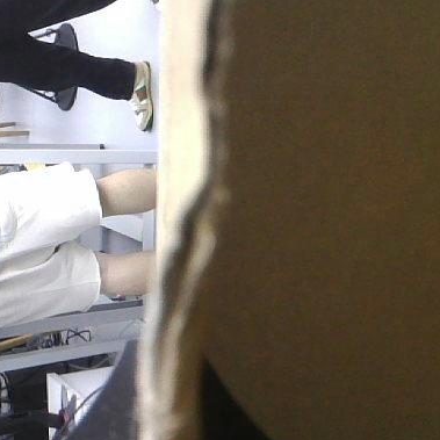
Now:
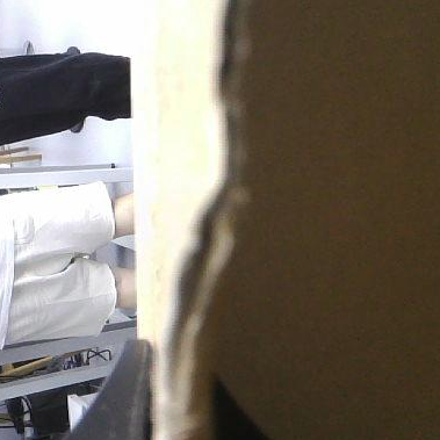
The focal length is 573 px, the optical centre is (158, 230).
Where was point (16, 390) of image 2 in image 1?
out of view
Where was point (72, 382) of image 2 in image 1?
[51, 361]
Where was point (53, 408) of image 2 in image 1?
[31, 385]
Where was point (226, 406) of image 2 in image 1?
on the gripper
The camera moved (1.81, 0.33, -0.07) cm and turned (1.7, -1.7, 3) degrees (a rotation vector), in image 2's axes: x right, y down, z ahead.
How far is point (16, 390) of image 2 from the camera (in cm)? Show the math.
In image 1: out of view, so can't triangulate
Estimated depth ≈ 302.4 cm
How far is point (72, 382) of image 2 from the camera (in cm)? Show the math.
In image 1: (51, 361)
Lens distortion: small
Without the rotation = (51, 361) rotated by (-1.7, 1.7, -3) degrees = (75, 383)
Parallax in x = 75 − 72 = 3 px, too small to triangulate
Estimated depth ≈ 321.5 cm
